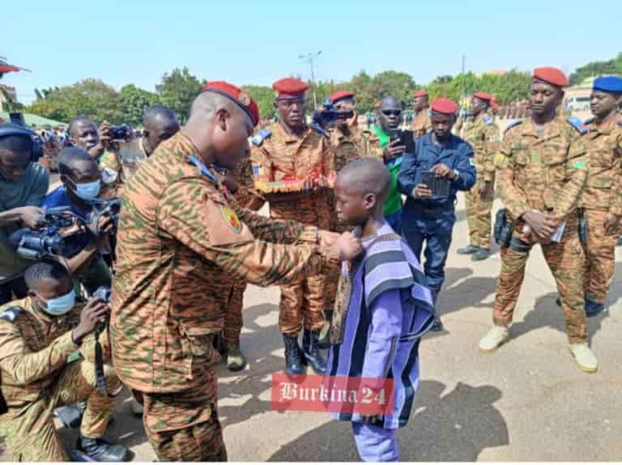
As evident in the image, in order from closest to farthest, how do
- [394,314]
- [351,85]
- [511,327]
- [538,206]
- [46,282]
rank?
[394,314], [46,282], [538,206], [511,327], [351,85]

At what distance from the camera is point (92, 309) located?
221 centimetres

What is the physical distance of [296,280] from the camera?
5.19ft

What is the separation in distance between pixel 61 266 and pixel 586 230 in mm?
3991

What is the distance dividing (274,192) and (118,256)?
1943 millimetres

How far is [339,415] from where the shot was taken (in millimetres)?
2008

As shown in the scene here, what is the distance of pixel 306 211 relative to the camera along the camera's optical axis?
3.62 meters

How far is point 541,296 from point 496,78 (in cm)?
6867

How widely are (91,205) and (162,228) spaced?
73.2 inches

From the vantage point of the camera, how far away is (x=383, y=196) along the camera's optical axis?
2.00 m

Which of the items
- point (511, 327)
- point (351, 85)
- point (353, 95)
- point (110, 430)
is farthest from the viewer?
point (351, 85)

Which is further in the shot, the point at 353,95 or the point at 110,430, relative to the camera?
the point at 353,95

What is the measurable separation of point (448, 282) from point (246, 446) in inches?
140

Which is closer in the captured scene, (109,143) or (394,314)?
(394,314)

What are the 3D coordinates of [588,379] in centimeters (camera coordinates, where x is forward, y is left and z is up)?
(316, -216, -115)

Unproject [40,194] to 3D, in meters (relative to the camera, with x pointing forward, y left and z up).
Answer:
(3.20, 2.13, 0.30)

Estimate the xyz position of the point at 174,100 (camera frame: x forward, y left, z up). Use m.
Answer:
(53.50, 17.98, 17.34)

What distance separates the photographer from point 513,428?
8.81 ft

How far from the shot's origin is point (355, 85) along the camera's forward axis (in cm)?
6103

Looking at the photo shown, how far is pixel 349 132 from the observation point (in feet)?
15.8

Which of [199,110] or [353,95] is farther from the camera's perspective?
[353,95]

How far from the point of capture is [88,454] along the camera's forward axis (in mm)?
2568

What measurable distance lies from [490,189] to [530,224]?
3.32 m
